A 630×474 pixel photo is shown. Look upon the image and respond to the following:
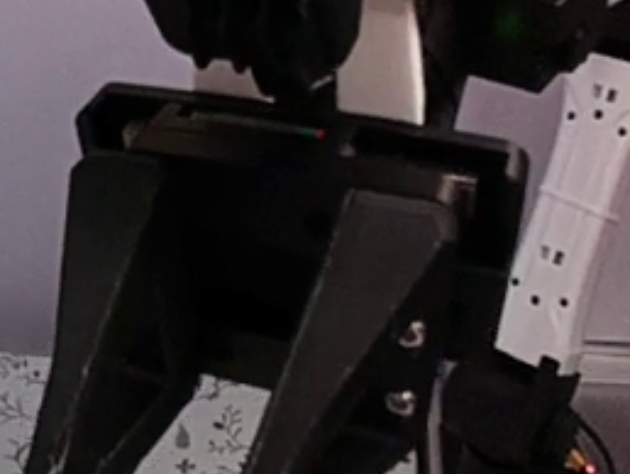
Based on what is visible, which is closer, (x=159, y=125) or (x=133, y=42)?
(x=159, y=125)

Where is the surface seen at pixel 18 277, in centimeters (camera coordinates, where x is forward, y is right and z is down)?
(77.7, -28.9, 3.9)

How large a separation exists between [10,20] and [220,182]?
1.863ft

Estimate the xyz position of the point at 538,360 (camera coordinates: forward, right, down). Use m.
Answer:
(0.502, 0.139, 0.074)

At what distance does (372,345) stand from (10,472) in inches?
21.68

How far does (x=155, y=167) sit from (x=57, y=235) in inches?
24.54

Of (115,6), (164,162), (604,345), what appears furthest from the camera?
(604,345)

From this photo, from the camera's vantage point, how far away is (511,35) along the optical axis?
0.267m

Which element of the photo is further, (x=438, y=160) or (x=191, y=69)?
(x=191, y=69)

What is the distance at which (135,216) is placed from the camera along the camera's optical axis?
0.523ft

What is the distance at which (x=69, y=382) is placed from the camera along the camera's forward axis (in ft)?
0.467

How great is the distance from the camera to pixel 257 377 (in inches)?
7.86

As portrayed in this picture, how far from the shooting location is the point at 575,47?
0.884ft

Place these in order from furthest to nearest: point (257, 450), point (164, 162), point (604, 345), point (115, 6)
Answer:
point (604, 345) > point (115, 6) > point (164, 162) > point (257, 450)

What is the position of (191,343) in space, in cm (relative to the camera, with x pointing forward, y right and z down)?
(19.4, -2.9, 2.5)

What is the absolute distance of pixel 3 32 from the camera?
0.661m

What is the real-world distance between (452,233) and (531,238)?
37.4cm

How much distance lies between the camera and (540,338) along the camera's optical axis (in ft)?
1.649

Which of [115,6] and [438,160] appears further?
[115,6]

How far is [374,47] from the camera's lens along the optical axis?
0.169 m

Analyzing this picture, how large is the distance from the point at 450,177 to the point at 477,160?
0.010 metres

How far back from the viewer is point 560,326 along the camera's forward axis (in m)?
0.497

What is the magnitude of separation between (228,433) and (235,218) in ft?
1.690
